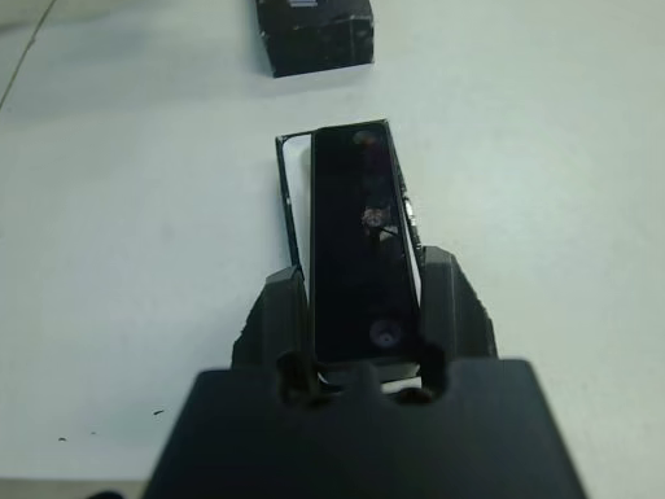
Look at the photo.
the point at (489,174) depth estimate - 18cm
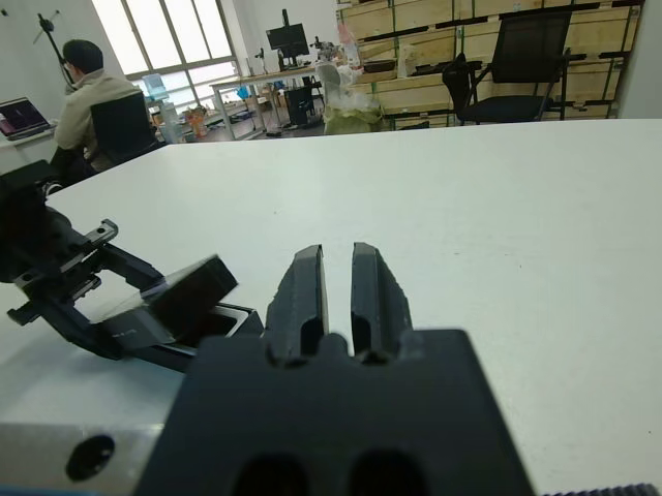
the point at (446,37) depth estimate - 242cm
